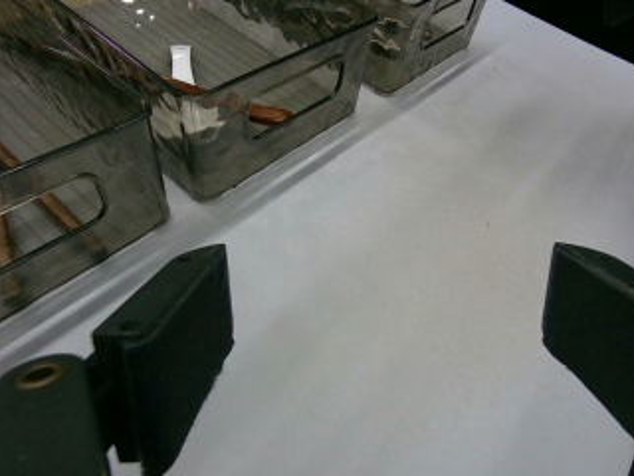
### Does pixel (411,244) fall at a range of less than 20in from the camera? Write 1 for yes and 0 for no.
1

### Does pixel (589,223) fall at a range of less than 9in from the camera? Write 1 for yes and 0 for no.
0

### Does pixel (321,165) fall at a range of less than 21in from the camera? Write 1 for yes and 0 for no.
1

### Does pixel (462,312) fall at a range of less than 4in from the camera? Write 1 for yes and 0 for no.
0

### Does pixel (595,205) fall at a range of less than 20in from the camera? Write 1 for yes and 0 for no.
1

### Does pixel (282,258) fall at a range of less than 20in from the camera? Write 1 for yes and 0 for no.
1

